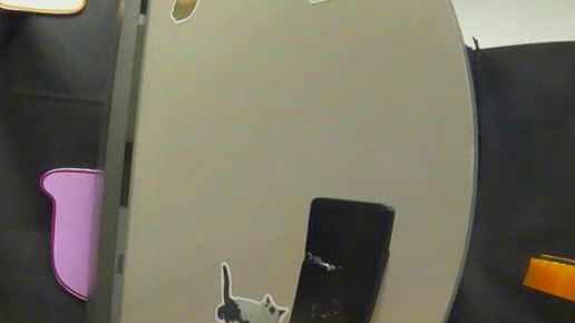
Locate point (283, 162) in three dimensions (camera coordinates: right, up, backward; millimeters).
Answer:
(-2, 0, -162)

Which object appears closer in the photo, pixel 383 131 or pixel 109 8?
pixel 383 131

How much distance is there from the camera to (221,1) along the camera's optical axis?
20.1 centimetres

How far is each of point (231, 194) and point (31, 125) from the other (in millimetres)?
499

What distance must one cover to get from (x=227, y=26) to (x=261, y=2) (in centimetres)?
2.9

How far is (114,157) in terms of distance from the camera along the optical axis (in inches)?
9.96

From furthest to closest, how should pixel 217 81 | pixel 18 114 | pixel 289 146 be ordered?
pixel 18 114 > pixel 217 81 > pixel 289 146

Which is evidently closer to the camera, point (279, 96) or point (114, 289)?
point (279, 96)

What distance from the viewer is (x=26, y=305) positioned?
0.461 meters

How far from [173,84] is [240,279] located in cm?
15.0

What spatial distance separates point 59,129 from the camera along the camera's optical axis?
50.7cm

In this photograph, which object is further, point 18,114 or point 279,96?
point 18,114

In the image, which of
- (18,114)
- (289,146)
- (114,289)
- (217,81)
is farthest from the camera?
(18,114)

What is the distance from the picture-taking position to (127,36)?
10.43 inches

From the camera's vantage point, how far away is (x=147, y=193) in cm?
23.6

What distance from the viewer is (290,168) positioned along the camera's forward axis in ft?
0.523

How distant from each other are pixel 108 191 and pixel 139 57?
0.128 meters

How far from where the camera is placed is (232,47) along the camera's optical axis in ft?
0.629

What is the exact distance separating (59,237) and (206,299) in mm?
475

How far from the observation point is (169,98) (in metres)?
0.229

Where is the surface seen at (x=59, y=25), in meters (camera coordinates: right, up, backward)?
(-0.373, 0.295, -0.498)

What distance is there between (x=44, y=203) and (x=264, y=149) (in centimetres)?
51.6

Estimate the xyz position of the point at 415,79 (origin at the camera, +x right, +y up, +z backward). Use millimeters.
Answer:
(50, 33, -124)
